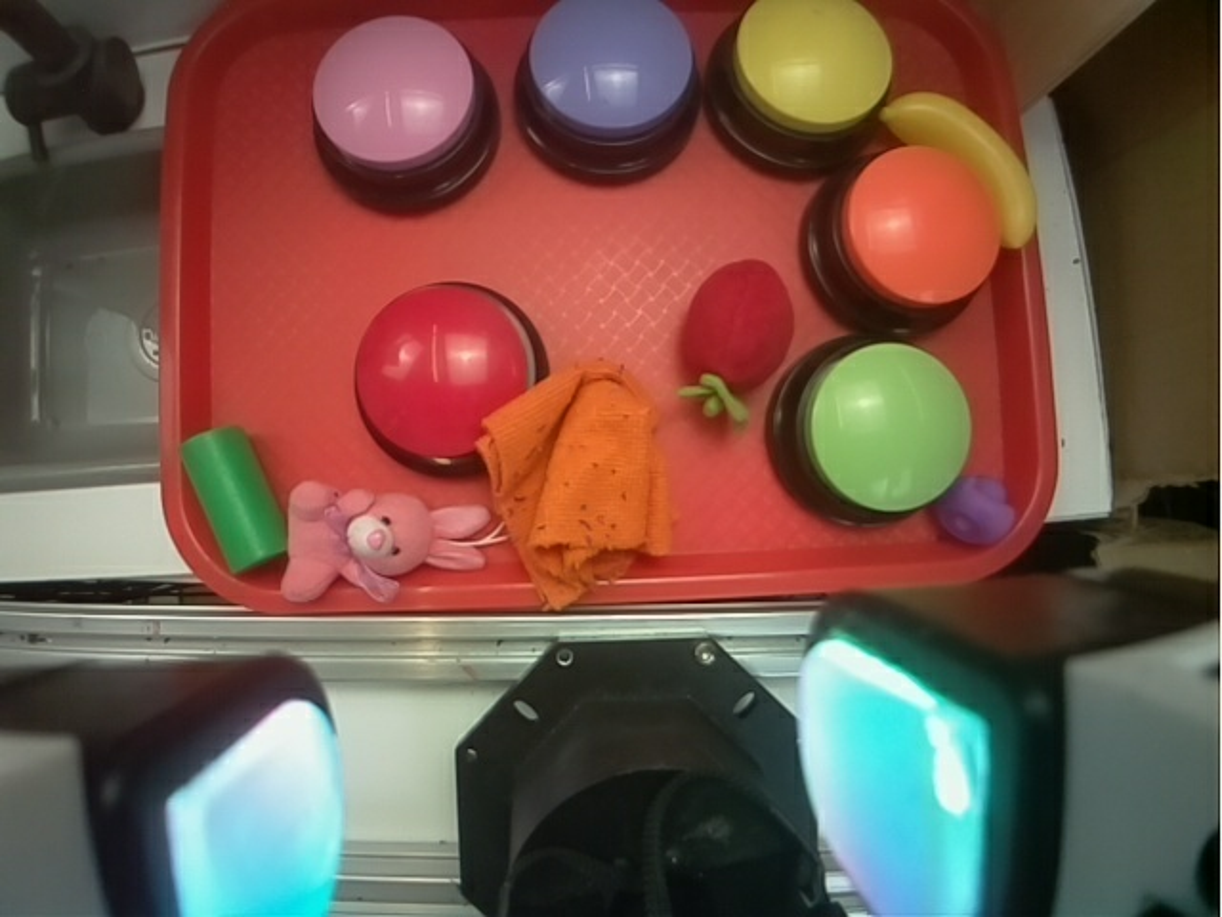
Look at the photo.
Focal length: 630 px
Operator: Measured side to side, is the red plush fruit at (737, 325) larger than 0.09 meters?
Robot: nope
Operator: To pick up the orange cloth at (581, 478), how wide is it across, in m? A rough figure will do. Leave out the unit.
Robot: 0.07
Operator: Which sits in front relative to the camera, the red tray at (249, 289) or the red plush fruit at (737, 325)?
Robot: red plush fruit
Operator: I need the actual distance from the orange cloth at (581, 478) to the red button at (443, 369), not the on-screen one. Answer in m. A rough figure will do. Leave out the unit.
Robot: 0.07
